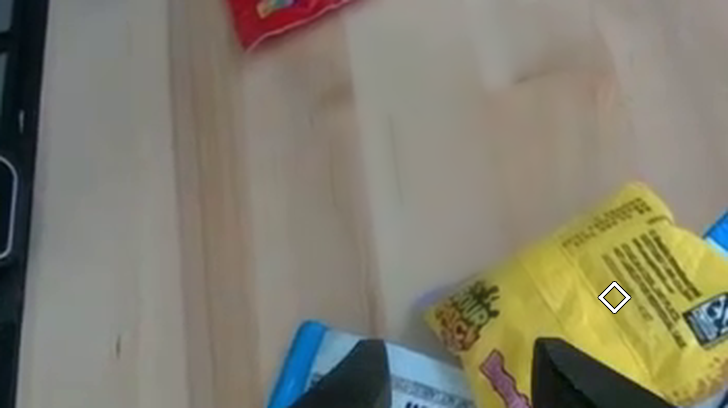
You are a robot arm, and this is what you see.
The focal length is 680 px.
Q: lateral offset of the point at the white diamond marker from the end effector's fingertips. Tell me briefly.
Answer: Something like 3.9 cm to the right.
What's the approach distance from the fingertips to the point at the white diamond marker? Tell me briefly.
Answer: Something like 5.7 cm.
